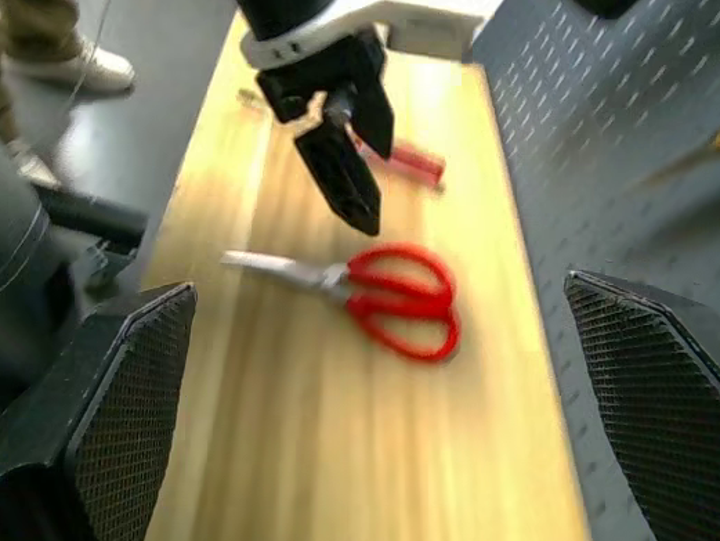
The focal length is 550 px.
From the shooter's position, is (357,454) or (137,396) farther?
(357,454)

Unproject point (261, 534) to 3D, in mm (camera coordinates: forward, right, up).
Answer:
(243, -44, -119)

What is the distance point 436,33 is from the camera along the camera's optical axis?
26.3cm

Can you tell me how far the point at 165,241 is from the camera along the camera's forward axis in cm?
30.2

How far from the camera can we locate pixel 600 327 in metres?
0.09

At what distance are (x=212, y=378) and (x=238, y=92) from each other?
0.782 feet

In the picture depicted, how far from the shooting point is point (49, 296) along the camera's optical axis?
365 millimetres

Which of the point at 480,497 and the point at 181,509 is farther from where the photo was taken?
the point at 480,497

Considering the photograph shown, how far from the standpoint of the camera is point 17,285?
0.33 metres

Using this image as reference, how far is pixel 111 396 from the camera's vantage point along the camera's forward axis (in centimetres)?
6.4

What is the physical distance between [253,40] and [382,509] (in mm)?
243

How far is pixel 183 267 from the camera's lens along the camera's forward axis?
0.30 m

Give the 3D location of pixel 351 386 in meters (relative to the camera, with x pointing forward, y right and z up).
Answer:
(0.312, -0.005, -0.066)

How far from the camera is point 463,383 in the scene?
1.154ft

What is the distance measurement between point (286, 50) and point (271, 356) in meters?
0.16

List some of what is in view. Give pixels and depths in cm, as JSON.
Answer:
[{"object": "scissors", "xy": [389, 294], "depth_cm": 36.6}]

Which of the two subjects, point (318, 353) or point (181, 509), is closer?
point (181, 509)

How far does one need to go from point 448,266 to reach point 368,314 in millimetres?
93
